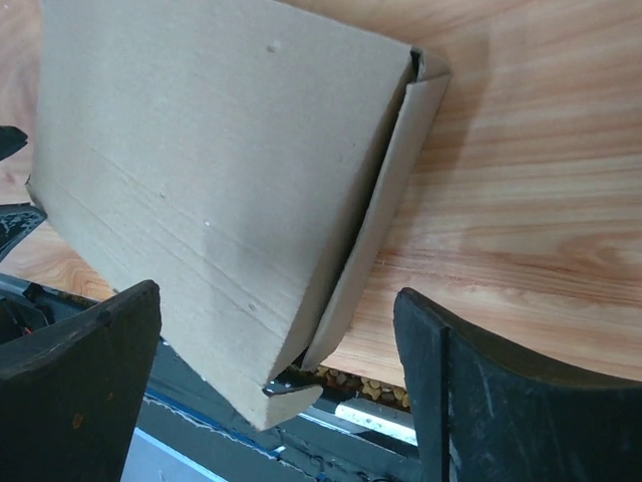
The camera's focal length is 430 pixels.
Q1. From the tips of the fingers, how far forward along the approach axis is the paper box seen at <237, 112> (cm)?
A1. 5.3 centimetres

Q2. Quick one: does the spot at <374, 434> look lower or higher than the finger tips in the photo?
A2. lower

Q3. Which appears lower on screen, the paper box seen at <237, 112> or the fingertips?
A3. the fingertips

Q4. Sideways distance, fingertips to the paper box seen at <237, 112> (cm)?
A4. left 1.5 centimetres

